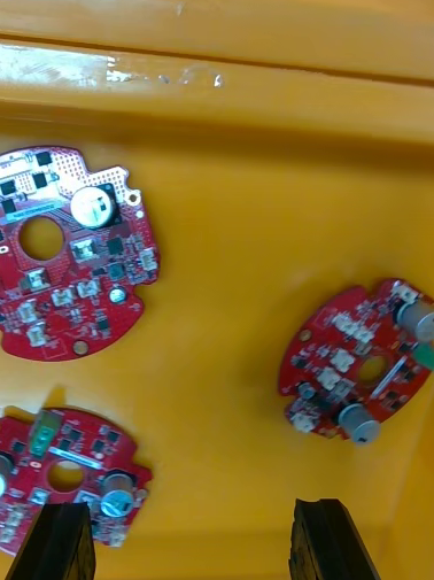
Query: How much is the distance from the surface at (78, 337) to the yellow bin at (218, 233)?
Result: Approximately 7.8cm
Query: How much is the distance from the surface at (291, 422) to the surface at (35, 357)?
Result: Approximately 13.0cm
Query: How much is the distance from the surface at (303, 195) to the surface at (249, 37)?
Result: Approximately 9.1cm
